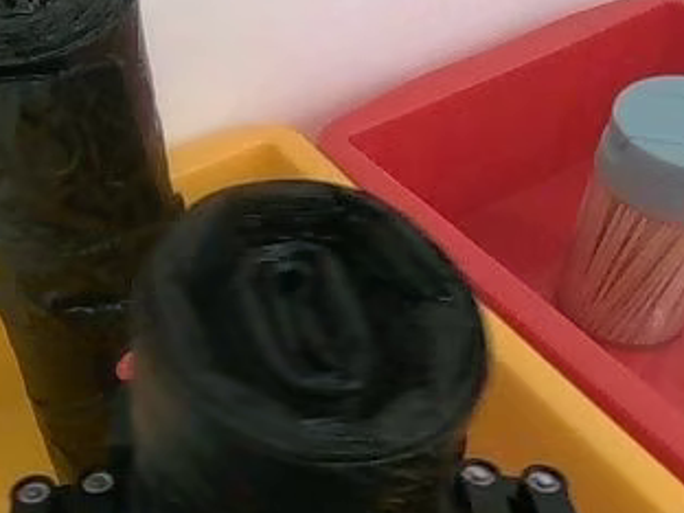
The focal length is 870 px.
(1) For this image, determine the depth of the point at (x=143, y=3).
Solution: 24.8 centimeters
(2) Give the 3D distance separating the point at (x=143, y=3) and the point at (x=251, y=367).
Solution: 17.0 centimeters
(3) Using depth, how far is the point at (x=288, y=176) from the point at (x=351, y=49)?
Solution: 5.3 centimeters
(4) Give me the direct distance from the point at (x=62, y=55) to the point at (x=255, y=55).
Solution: 14.1 centimeters
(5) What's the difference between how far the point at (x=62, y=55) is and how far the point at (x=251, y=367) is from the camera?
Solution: 3.8 centimeters
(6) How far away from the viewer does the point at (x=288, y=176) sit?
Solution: 29.0 centimeters
